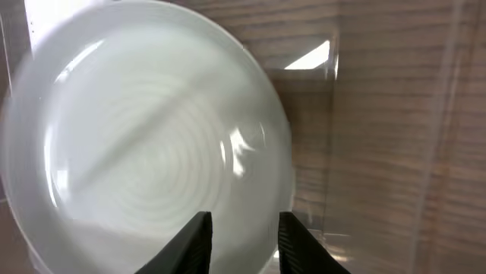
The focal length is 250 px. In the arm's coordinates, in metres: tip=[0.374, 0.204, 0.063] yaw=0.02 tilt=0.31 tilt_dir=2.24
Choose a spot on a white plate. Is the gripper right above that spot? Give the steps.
White plate: at (147, 133)
Going straight down, the gripper lands at: (260, 171)
Gap right in the image ≈ -0.077 m
Gap up in the image ≈ 0.023 m
Image right, in the arm's axes = (cos(yaw), sin(yaw)) = (cos(0.02), sin(0.02)) = (1.000, 0.020)
Image up, in the arm's axes = (-sin(yaw), cos(yaw)) = (-0.020, 1.000)
Move = gap right × image right + gap up × image up = -0.077 × (1.000, 0.020) + 0.023 × (-0.020, 1.000) = (-0.077, 0.021) m
Goal = tip + move = (0.374, 0.204) + (-0.077, 0.021) = (0.297, 0.225) m
Length of the move = √((-0.077)² + 0.021²) = 0.080 m
Lined up (within 0.02 m)? 0.080 ≥ 0.02, so no
